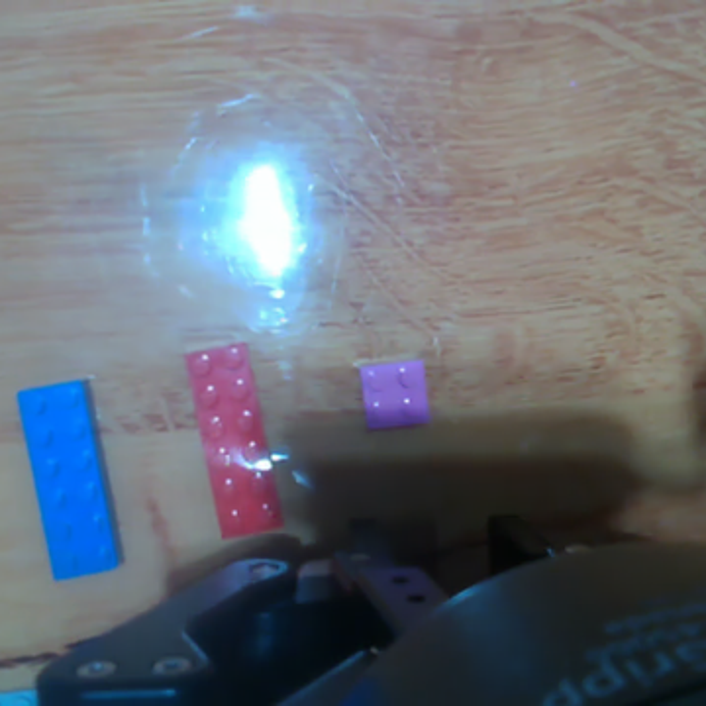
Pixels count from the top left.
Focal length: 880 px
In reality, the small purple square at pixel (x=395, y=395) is 0.6 in wide.
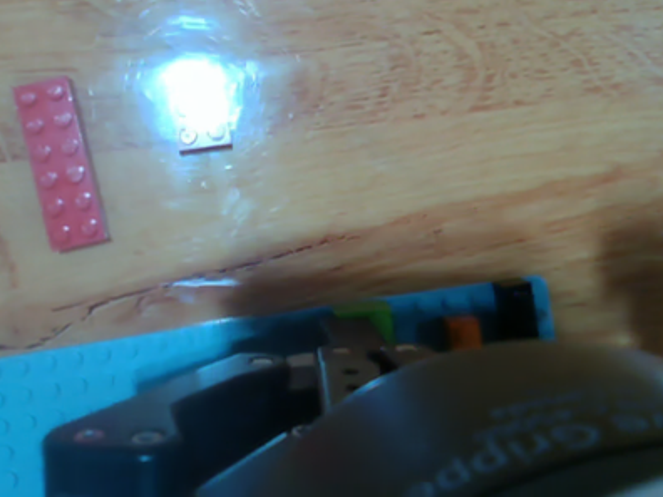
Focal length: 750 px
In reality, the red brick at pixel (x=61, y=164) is 0.7 in wide.
